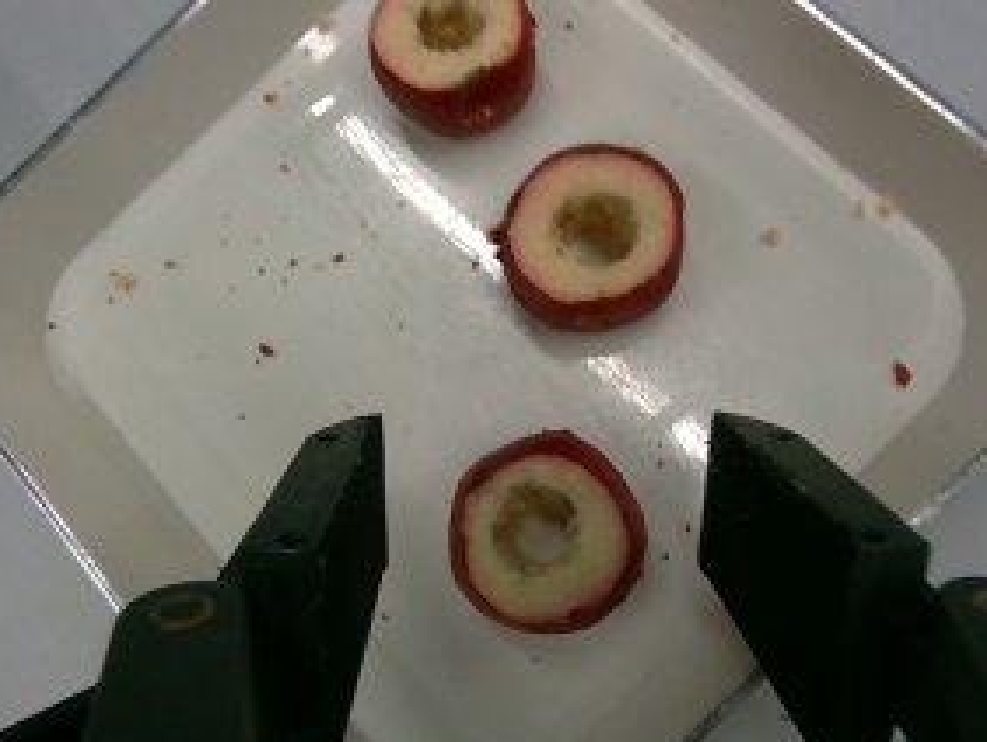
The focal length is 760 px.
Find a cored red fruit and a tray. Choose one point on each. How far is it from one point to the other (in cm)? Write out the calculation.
Cored red fruit: pixel (589, 236), depth ≈ 12.3 cm
Tray: pixel (229, 288), depth ≈ 14.7 cm
Gap in the image plane ≈ 6.6 cm
Depth gap = 14.7 - 12.3 = 2.4 cm
Total distance = √(gap in the image plane² + depth gap²) = √(6.6² + 2.4²) = 7.0 cm
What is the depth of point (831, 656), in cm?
7.2
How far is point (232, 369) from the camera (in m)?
0.145
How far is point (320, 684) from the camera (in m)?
0.071
